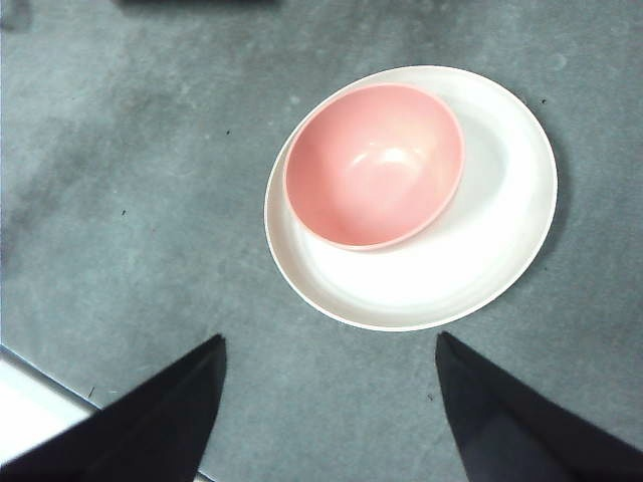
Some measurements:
Operator: Suppose the white strip was the goal and the gripper had been traveling to the left as the camera sees it. Has it overshot or stopped short?
(1) stopped short (2) overshot
Robot: 1
Operator: In an image editor, if I drag the gripper horizontally until it overlaps the white strip, which direction, right or left, do I drag?
(1) right (2) left
Robot: 2
